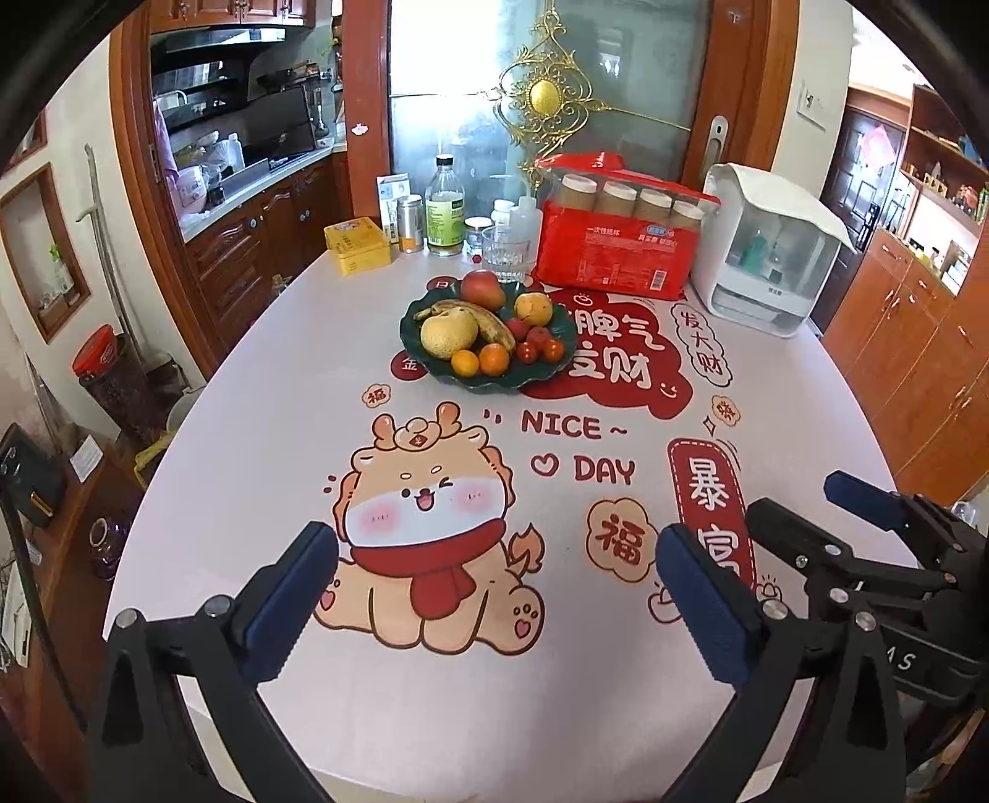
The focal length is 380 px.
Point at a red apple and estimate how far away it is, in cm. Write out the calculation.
Pixel: (479, 288)
Edge pixels: (462, 280), (505, 297)
Size in pixels = √((505 − 462)² + (297 − 280)²) = 46 px
True size ≈ 6.6 cm
Depth = focal length × true size ÷ size in pixels = 380 × 6.6 ÷ 46 = 54.5 cm
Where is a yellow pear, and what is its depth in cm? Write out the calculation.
Pixel: (451, 330)
Edge pixels: (423, 347), (474, 318)
Size in pixels = √((474 − 423)² + (347 − 318)²) = 59 px
True size ≈ 7.2 cm
Depth = focal length × true size ÷ size in pixels = 380 × 7.2 ÷ 59 = 46.4 cm
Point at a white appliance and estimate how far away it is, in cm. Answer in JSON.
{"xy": [767, 249], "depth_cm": 50.5}
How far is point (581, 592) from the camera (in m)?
0.31
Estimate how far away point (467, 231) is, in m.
0.67
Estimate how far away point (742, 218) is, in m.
0.47
